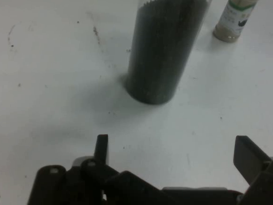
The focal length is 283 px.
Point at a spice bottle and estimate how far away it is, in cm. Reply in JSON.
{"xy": [236, 9], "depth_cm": 39.1}
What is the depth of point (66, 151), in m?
0.289
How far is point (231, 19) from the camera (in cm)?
40.4
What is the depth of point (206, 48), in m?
0.416
